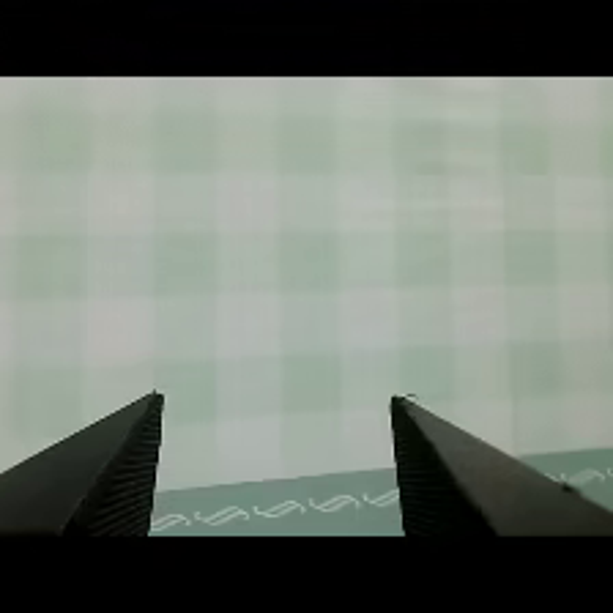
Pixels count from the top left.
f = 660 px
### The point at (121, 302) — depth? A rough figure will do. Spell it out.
Three hundred eighty-five millimetres

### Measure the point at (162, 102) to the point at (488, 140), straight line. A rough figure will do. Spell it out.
Two hundred sixteen millimetres

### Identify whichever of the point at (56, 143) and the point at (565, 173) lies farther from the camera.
The point at (565, 173)

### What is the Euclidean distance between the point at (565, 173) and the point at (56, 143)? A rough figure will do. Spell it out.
Three hundred thirty-four millimetres

